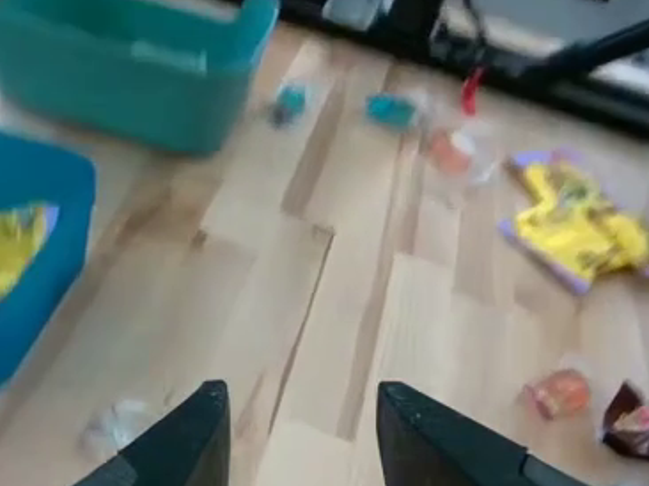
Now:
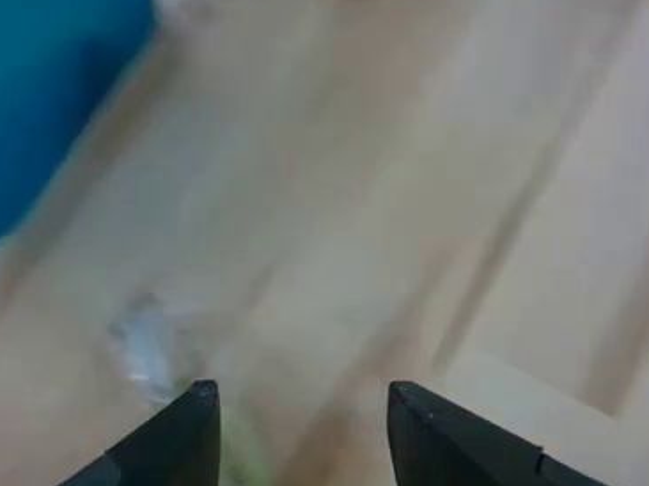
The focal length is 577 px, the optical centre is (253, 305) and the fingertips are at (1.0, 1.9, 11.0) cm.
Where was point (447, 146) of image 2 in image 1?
[253, 321]
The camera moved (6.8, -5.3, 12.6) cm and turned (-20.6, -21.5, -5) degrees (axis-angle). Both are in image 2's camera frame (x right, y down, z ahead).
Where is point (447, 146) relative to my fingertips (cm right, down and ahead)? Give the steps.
Same point in image 1: (253, 321)
Lens distortion: too large to triangulate
Depth ≈ 17.4 cm
Right of the camera = (x - centre x) * depth / focal length = (447 - 253) * 17.4 / 577 = 5.9 cm
Down from the camera = (y - centre y) * depth / focal length = (146 - 305) * 17.4 / 577 = -4.8 cm
From the fingertips = (right, down, depth) - fingertips = (5.9, -4.8, 17.4) - (1.0, 1.9, 11.0) = (4.9, -6.7, 6.4) cm
Is that point where the fingertips would close? no
